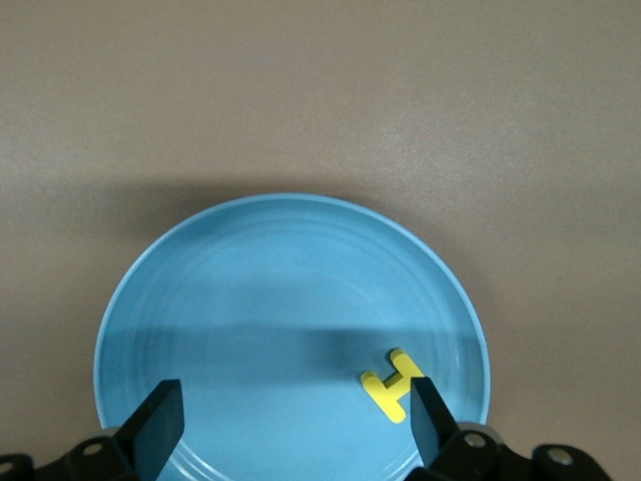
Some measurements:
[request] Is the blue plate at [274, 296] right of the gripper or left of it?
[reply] Left.
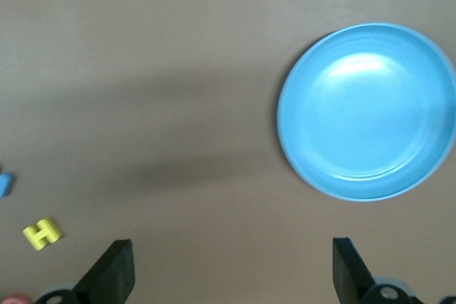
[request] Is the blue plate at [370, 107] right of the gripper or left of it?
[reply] Right.
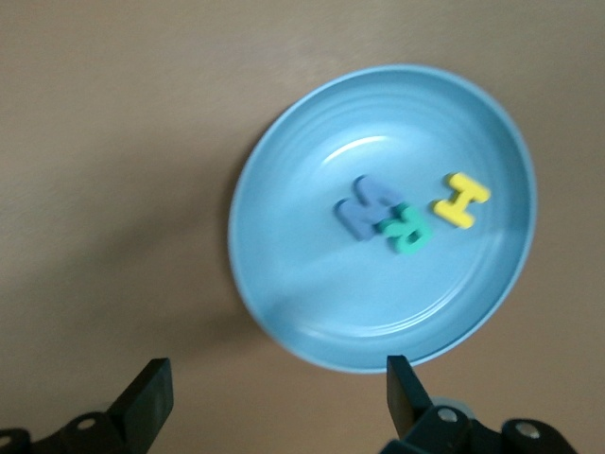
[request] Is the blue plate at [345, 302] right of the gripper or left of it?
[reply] Right.
